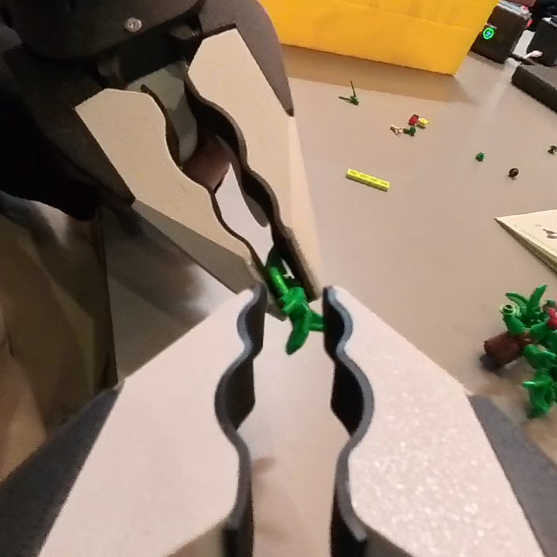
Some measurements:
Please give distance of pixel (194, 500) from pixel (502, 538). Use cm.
4.2cm
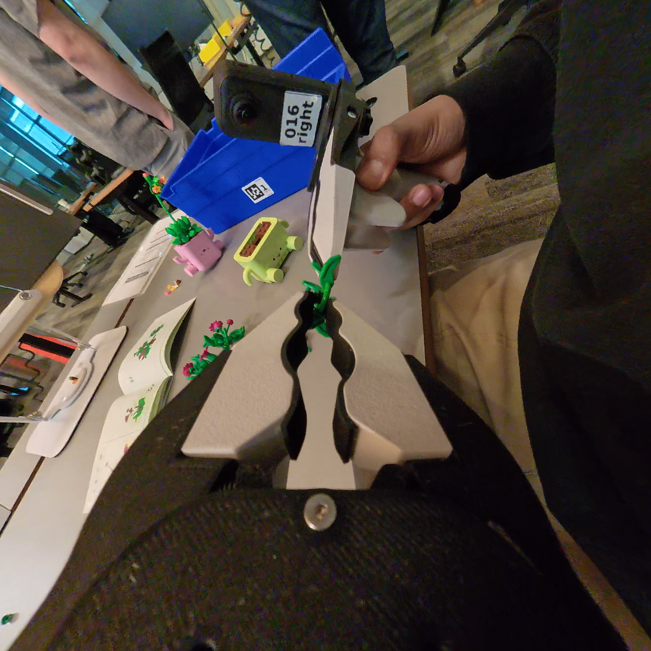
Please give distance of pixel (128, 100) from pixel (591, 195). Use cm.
128.2cm
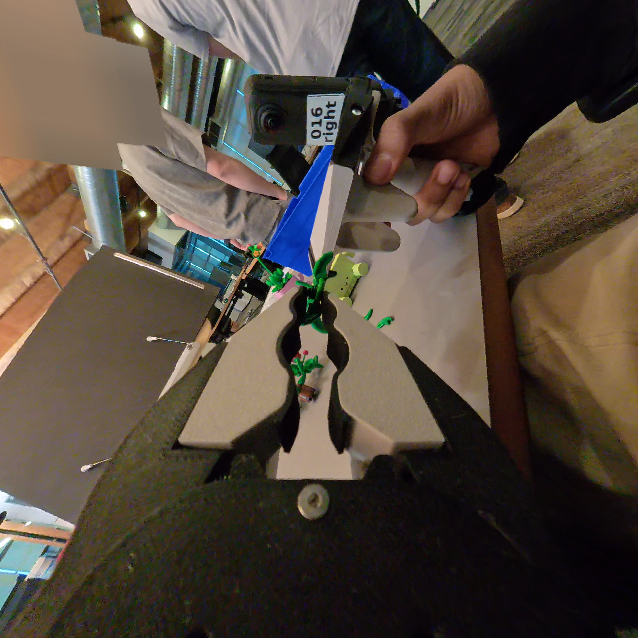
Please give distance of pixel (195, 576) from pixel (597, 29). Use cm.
28.9cm
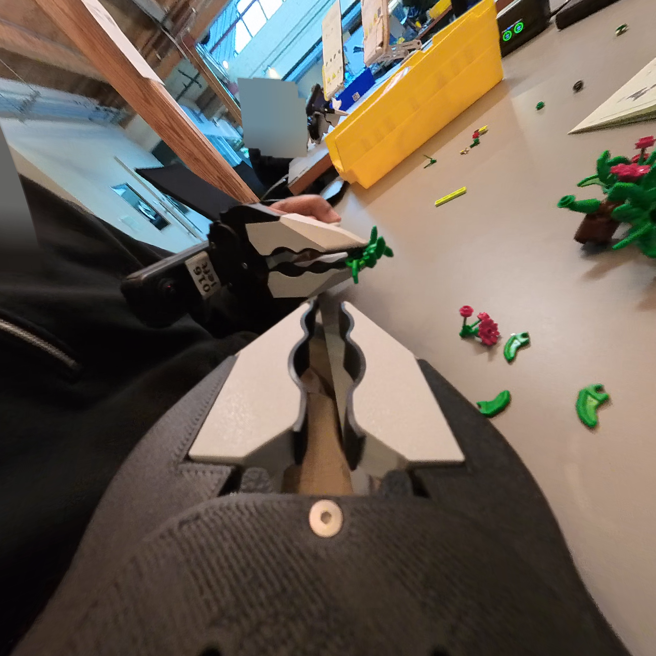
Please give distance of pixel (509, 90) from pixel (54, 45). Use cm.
560.3cm
